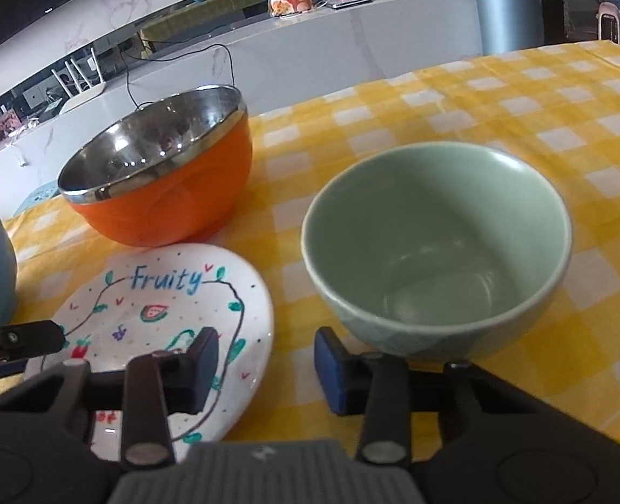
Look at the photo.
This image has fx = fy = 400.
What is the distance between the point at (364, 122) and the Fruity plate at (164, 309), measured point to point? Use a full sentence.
As the crow flies, the point at (364, 122) to the Fruity plate at (164, 309) is 209 millimetres.
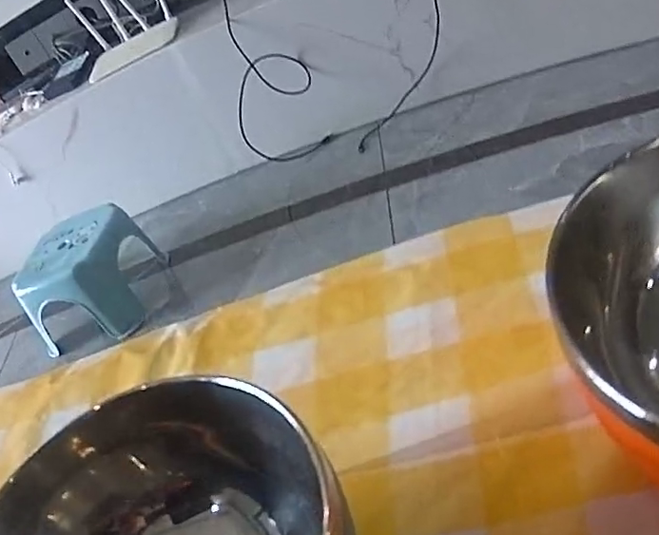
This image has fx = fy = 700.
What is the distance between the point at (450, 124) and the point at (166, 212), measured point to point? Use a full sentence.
As the crow flies, the point at (450, 124) to the point at (166, 212) is 582 millimetres.
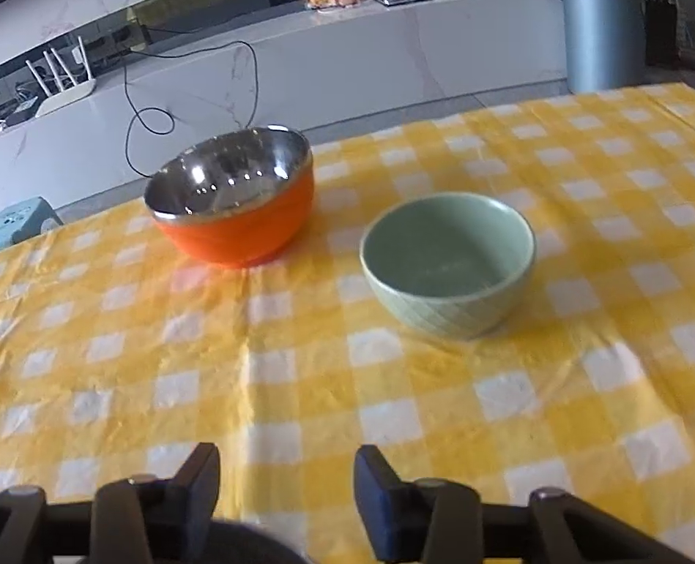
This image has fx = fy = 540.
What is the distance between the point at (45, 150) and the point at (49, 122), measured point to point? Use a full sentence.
As the crow flies, the point at (45, 150) to the point at (49, 122) is 90 millimetres.
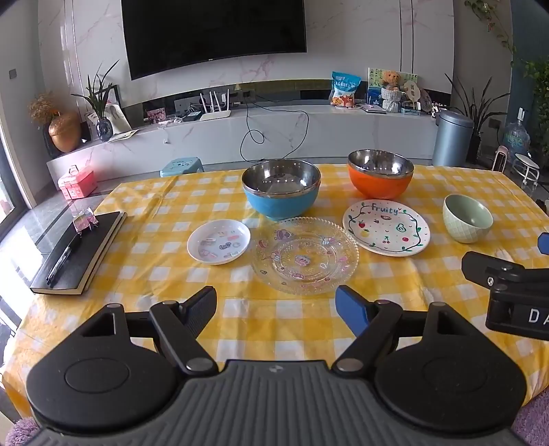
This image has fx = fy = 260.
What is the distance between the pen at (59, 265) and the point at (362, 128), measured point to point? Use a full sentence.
As the crow flies, the pen at (59, 265) to the point at (362, 128) is 1624 millimetres.
